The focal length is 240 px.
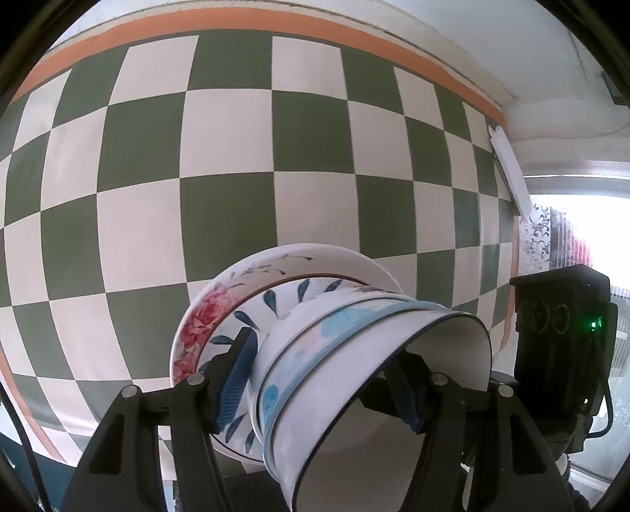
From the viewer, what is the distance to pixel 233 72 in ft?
0.500

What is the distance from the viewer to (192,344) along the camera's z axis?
133 millimetres

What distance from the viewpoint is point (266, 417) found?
0.077m

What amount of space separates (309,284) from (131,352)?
0.164 meters

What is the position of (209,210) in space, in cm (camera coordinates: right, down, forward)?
(-8.2, -4.3, 16.7)

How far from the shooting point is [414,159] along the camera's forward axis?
0.786 ft

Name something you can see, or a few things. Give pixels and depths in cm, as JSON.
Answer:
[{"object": "green-and-white checkered cloth", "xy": [221, 158], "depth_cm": 16.4}]

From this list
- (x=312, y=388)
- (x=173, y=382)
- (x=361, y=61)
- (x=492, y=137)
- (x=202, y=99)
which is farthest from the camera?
(x=492, y=137)

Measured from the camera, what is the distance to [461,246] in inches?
11.42

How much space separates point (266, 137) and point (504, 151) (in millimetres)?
422

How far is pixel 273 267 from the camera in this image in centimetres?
14.4

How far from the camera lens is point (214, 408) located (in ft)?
0.217

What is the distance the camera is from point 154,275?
15.4 cm

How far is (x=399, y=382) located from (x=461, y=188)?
0.975 ft

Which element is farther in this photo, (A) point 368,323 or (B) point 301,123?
(B) point 301,123

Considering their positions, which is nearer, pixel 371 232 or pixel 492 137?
pixel 371 232

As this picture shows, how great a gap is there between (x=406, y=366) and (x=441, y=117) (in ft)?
1.077

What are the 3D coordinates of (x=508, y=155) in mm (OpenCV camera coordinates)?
(360, -211, 311)
